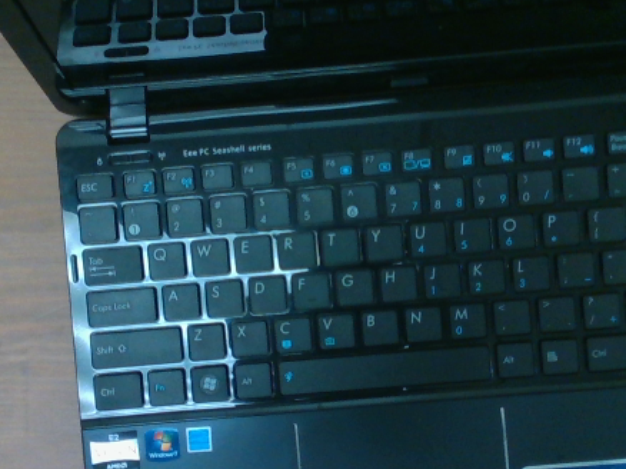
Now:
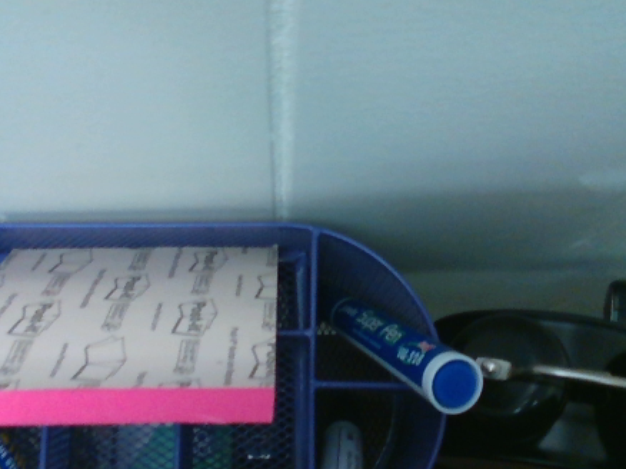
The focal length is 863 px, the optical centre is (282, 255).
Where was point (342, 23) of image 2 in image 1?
out of view
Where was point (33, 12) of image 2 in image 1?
out of view
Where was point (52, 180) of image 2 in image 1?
out of view
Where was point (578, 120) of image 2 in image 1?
out of view
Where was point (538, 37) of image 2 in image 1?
out of view
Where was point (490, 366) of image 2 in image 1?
out of view
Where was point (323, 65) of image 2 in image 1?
out of view
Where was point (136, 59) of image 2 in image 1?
out of view
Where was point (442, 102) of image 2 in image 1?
out of view
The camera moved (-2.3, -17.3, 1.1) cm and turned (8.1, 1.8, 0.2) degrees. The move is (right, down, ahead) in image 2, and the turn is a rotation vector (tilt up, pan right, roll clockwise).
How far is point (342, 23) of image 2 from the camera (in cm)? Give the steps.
Same point in image 1: out of view, so can't triangulate
Estimated depth ≈ 17.4 cm
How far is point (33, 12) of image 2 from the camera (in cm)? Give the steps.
Same point in image 1: out of view, so can't triangulate
Estimated depth ≈ 16.9 cm
